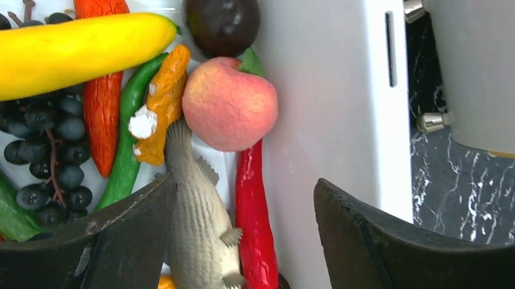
> How wide is the peach at (228, 102) from the gripper's point of view?
A) 14.8 cm
B) 3.2 cm
C) 6.9 cm
D) 31.9 cm
C
> Which one's further back, the peach at (228, 102) or the grey fish at (199, 247)?
A) the peach
B) the grey fish
B
> Compute the depth of the red chilli at (253, 213) in camera coordinates.
A) 25.5 cm
B) 48.1 cm
A
